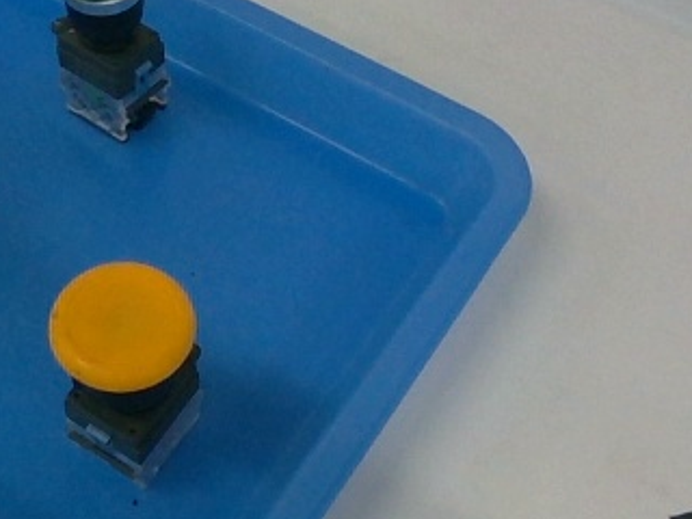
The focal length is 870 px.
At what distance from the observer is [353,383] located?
29.4 centimetres

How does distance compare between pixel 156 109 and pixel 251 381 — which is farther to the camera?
pixel 156 109

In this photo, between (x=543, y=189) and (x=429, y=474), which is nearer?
(x=429, y=474)

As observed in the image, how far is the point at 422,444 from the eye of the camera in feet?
0.946

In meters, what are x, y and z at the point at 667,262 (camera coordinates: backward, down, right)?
(-0.350, 0.002, 0.121)

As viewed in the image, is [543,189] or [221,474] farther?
[543,189]

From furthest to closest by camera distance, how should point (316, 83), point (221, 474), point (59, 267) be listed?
point (316, 83)
point (59, 267)
point (221, 474)

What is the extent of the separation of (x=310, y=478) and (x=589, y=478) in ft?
0.332

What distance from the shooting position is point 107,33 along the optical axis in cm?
31.1

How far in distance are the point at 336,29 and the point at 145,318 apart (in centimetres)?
22.8

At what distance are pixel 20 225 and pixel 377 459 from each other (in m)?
0.158

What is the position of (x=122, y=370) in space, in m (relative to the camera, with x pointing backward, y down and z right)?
(-0.207, 0.027, -0.055)

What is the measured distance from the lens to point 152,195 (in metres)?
0.334

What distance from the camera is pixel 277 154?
35.4 centimetres

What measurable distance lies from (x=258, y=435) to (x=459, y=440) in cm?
6.7

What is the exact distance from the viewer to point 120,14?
1.002ft

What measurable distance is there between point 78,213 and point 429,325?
0.140 metres

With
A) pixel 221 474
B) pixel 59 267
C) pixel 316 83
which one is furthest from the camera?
pixel 316 83

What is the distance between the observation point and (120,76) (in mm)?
320

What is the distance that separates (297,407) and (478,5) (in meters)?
0.232

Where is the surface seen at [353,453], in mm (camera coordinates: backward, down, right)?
(-253, 57, 2)

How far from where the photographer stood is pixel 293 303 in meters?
0.314

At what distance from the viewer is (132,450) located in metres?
0.238
